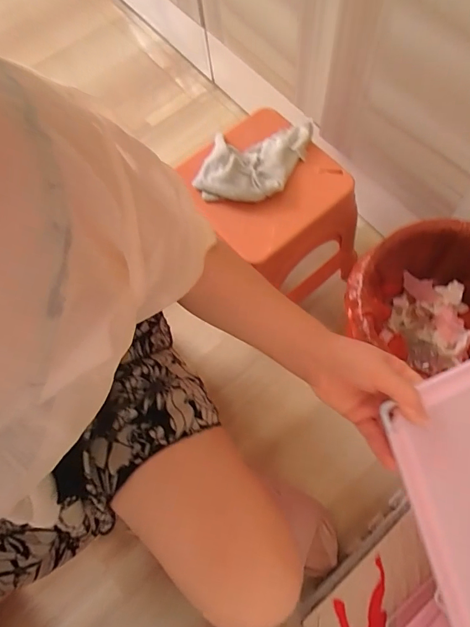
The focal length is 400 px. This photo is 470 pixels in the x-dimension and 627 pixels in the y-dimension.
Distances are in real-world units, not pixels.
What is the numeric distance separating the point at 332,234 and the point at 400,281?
139mm

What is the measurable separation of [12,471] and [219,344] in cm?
60.1

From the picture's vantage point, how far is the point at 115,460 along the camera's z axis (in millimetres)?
352

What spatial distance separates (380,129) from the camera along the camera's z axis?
2.163ft

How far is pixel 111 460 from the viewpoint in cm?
35.3

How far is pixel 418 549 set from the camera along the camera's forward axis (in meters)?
0.599

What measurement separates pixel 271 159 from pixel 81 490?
1.620 feet

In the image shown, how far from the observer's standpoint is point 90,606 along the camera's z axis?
70.9 centimetres

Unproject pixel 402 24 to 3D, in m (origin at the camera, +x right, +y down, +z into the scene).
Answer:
(0.222, -0.382, 0.500)

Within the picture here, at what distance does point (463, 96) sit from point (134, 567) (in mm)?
904

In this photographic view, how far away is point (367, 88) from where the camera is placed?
0.611 m

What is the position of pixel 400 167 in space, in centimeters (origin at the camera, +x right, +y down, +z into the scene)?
(29.4, -26.0, 68.1)

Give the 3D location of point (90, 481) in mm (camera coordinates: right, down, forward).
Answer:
(-134, 156, 381)

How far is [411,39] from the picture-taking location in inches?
19.74

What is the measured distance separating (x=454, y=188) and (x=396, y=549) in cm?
57.1

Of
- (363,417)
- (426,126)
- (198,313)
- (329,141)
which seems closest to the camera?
(363,417)

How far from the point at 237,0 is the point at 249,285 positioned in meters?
0.732

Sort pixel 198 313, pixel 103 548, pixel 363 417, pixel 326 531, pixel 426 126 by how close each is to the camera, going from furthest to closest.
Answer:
1. pixel 103 548
2. pixel 326 531
3. pixel 426 126
4. pixel 198 313
5. pixel 363 417

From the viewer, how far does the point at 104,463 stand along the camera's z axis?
0.357 m

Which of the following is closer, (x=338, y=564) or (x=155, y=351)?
(x=155, y=351)

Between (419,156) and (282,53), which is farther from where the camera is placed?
(282,53)

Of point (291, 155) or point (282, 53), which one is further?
point (282, 53)

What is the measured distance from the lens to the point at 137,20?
119.3 cm
